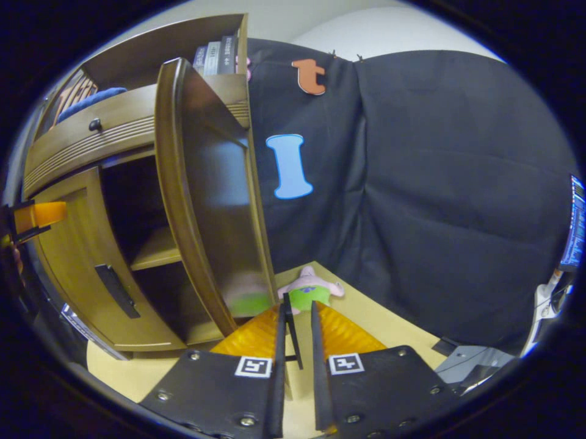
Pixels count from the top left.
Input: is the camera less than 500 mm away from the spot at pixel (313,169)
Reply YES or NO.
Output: NO
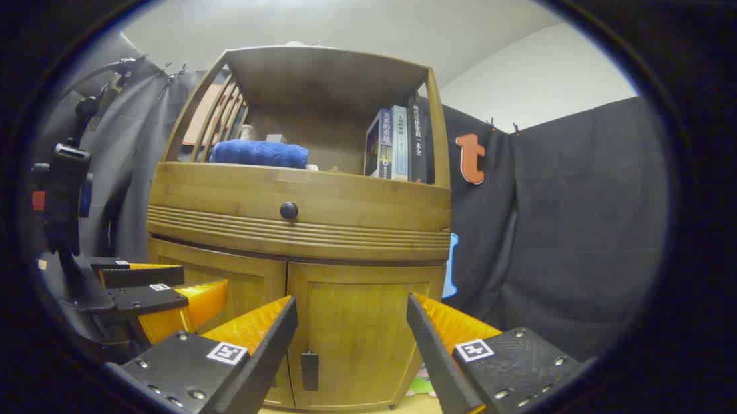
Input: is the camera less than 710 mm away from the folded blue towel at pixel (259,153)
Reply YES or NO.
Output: YES
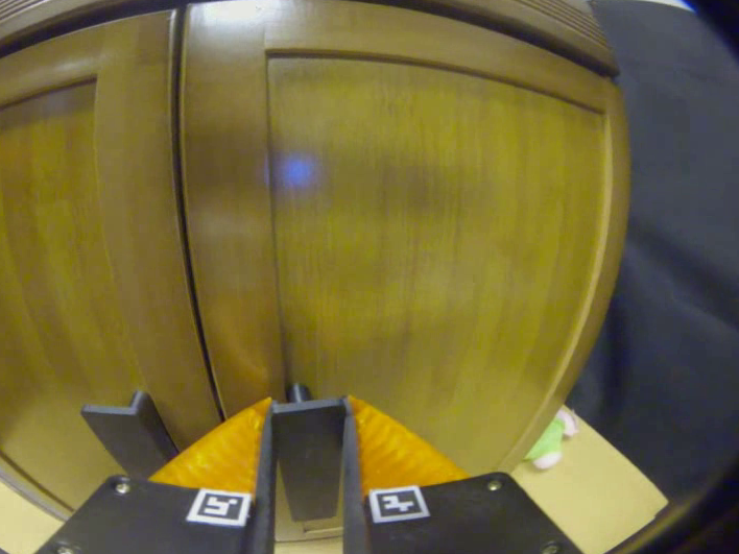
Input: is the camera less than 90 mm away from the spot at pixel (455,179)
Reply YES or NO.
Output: NO
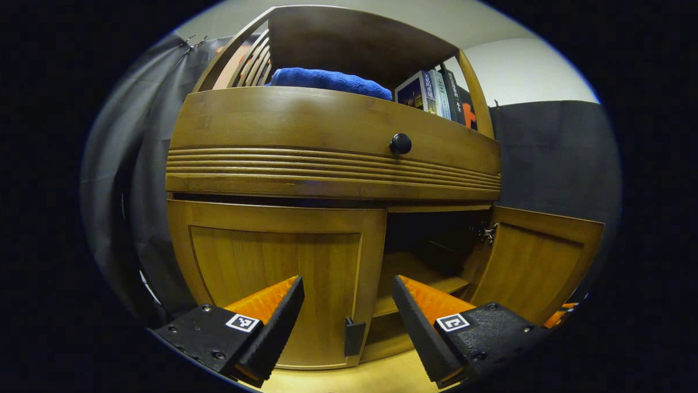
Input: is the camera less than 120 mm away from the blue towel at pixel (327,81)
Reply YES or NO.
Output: NO
